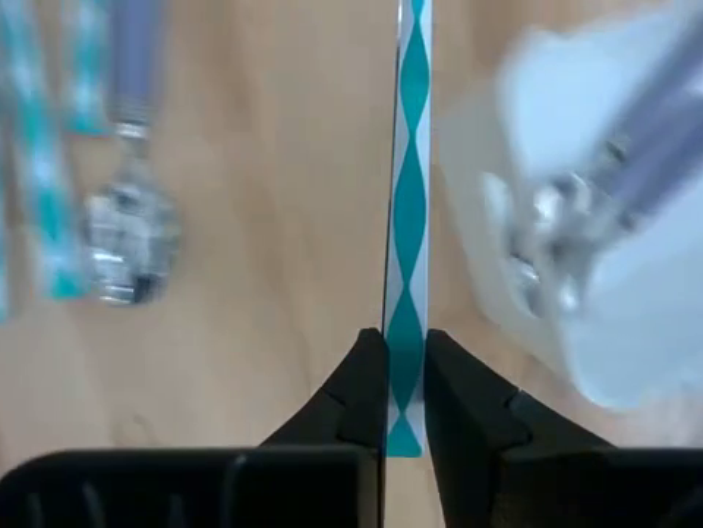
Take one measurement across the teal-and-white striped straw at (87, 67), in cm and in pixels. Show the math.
Real span ≈ 1.7 cm
Edge pixels: (63, 67), (107, 67)
Apparent span = 107 − 63 = 44 px
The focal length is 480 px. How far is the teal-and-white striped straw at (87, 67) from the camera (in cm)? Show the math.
Distance = focal length × real span ÷ apparent span = 480 × 1.7 ÷ 44 = 18.5 cm
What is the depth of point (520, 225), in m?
0.160
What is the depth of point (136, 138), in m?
0.196
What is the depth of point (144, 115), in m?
0.195
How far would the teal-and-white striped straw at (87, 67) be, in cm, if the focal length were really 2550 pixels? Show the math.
Distance = focal length × real span ÷ apparent span = 2550 × 1.7 ÷ 44 = 98.5 cm
